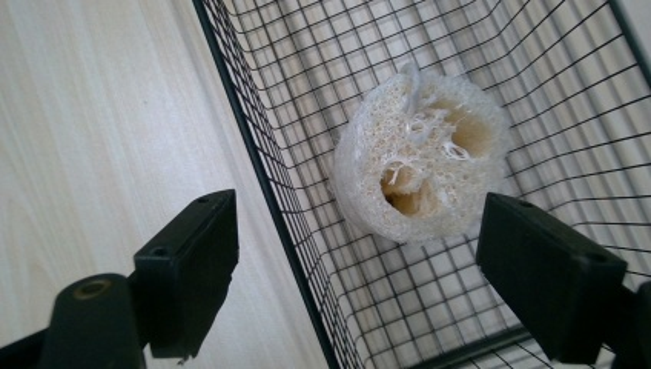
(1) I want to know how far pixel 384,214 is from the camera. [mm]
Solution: Approximately 118 mm.
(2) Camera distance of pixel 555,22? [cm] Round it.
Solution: Approximately 20 cm.
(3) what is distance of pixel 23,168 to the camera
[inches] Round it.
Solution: Approximately 8 in.
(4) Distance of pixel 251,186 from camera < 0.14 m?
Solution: No.
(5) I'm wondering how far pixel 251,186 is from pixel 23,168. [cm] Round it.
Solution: Approximately 15 cm.
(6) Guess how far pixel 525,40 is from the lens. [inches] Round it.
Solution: Approximately 8 in.
